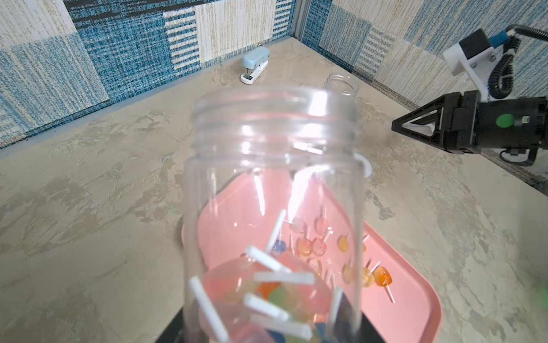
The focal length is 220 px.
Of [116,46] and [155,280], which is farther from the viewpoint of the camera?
[116,46]

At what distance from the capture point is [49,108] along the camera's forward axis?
1.191 feet

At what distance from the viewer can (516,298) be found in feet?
1.049

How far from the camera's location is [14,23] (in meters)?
0.288

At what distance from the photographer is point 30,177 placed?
1.003 ft

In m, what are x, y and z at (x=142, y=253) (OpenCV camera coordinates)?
(-0.162, 0.095, 0.274)

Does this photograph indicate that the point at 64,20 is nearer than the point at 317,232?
No

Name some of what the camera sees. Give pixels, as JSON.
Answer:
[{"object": "clear jar", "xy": [271, 189]}]

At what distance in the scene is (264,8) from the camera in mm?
583

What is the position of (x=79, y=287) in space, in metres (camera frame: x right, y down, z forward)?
(-0.216, 0.121, 0.243)

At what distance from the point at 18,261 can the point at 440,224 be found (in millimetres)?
580

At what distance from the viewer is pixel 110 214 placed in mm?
294

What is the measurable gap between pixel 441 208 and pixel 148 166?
1.630 ft

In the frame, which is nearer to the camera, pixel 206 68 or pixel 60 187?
pixel 60 187

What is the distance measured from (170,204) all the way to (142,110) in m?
0.197

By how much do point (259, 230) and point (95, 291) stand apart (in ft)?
0.940

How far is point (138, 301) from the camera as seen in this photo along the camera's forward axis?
24.5cm

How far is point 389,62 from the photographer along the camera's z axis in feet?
1.998
